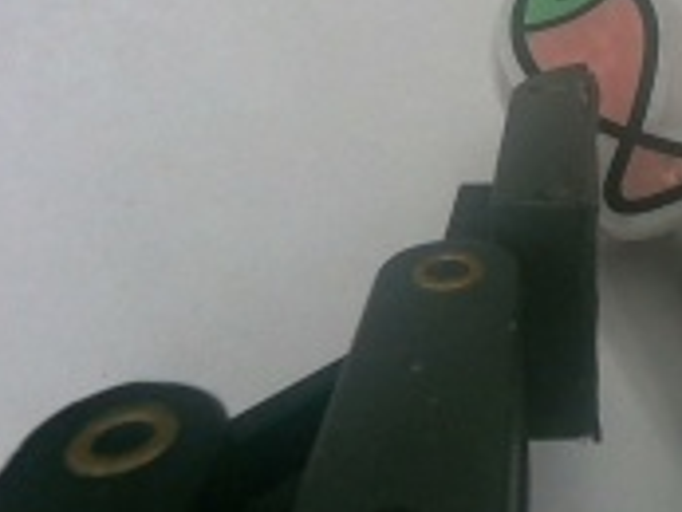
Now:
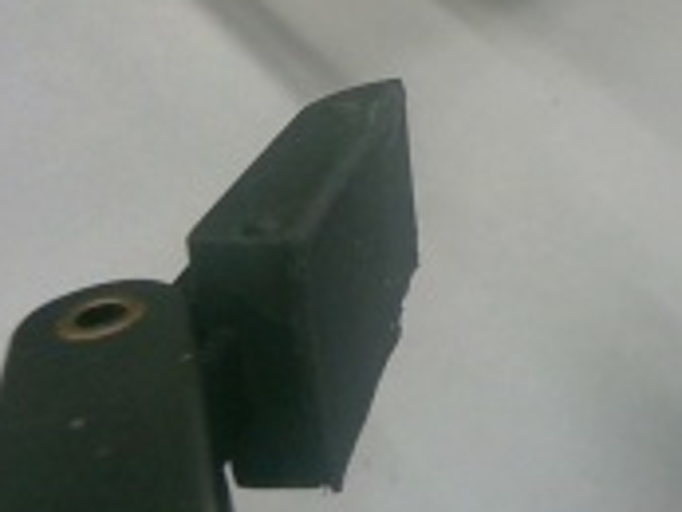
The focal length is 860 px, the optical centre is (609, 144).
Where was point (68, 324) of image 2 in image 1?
on the gripper
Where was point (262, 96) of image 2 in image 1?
out of view
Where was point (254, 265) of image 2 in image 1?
on the gripper
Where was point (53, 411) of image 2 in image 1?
on the gripper
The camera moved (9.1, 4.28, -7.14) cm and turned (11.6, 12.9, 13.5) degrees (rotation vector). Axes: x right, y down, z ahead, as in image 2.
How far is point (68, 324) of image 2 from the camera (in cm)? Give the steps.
Same point in image 1: it moves with the camera, so can't triangulate
Depth by eye: about 6.5 cm
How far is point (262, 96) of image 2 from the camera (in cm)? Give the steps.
Same point in image 1: out of view, so can't triangulate
Depth by eye: about 18.3 cm
